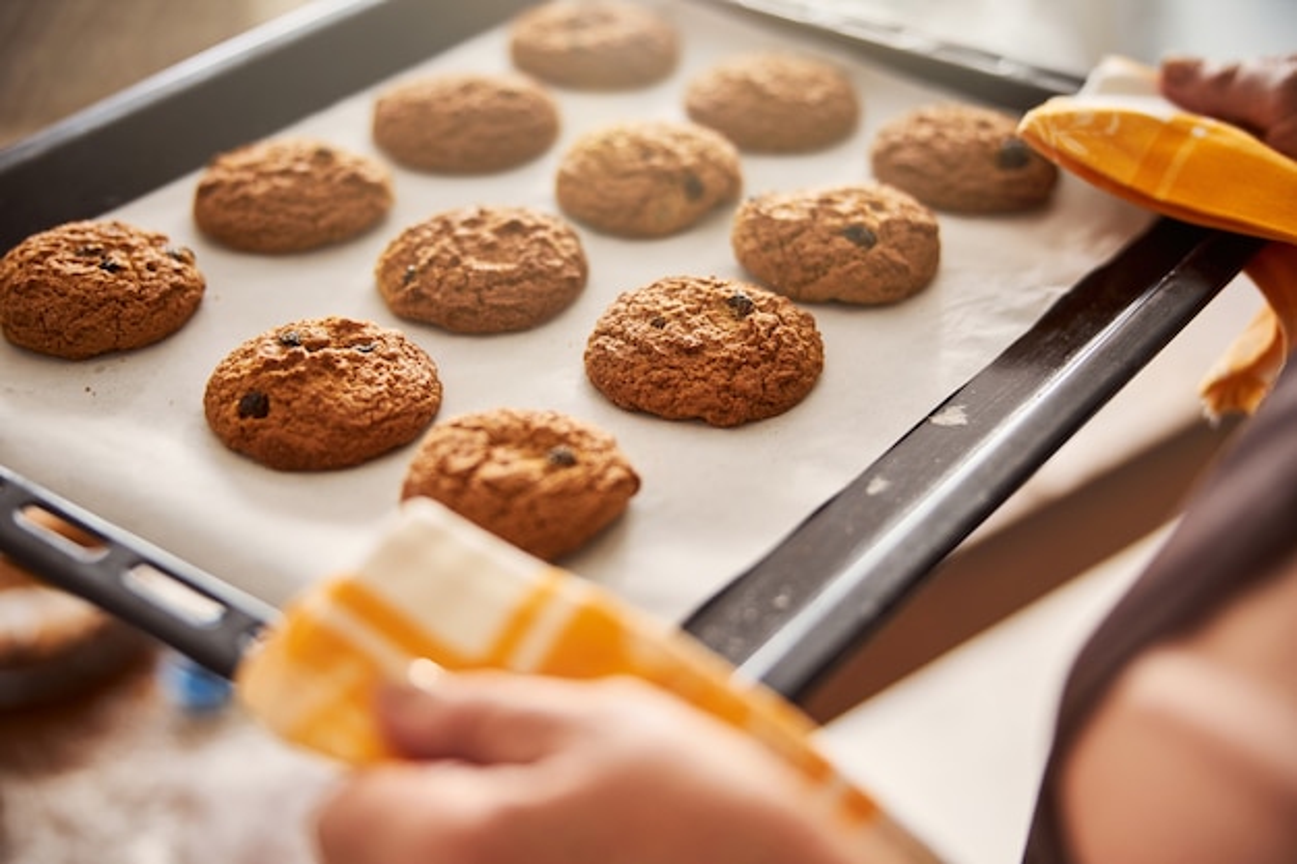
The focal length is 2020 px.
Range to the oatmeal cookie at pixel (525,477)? about 554 mm
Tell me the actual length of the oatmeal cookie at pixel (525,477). about 61 mm
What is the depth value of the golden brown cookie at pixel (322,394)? about 610 mm
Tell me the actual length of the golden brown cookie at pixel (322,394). about 72 mm
